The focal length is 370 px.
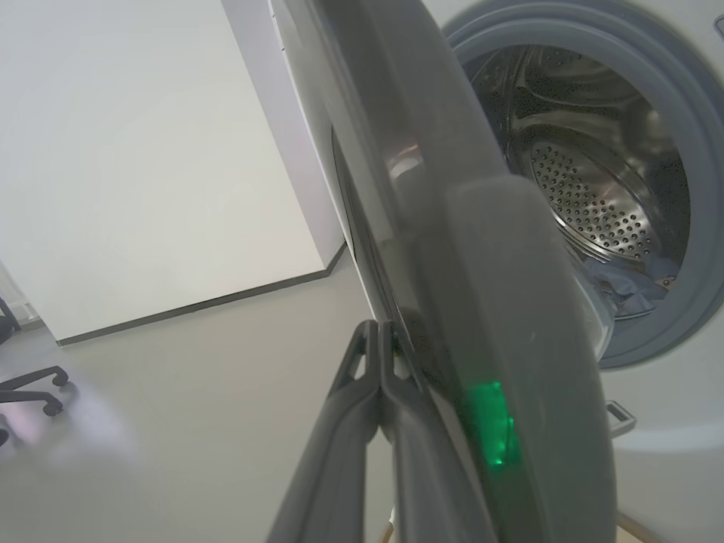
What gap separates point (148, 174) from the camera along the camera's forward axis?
1.79 m

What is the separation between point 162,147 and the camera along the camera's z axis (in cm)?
173.8

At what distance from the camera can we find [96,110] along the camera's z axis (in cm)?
171.4

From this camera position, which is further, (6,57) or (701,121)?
(6,57)

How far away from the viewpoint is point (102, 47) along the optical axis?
1618mm

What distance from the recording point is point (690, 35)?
7.47 inches

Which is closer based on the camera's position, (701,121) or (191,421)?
(701,121)

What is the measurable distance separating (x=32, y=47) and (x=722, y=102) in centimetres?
236.1

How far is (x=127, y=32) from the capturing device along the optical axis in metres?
1.59

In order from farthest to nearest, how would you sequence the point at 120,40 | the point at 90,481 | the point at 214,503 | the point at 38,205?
the point at 38,205
the point at 120,40
the point at 90,481
the point at 214,503

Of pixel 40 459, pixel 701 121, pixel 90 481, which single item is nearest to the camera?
pixel 701 121

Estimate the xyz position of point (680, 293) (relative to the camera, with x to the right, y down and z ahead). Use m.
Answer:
(0.253, 0.017, 0.285)

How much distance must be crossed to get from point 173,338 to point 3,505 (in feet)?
3.04

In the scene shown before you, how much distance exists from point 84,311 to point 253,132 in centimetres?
145.3

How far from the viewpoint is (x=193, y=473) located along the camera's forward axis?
0.91m

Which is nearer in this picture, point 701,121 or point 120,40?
point 701,121

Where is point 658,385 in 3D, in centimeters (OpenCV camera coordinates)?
(28.3, 10.9, 33.8)

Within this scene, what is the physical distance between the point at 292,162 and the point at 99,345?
5.293 ft

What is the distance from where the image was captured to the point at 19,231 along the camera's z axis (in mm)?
1976

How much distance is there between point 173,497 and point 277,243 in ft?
4.01

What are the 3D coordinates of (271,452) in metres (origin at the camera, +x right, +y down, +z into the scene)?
(-0.230, 0.454, 0.903)

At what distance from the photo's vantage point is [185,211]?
1832mm

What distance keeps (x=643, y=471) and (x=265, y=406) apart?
93.9cm
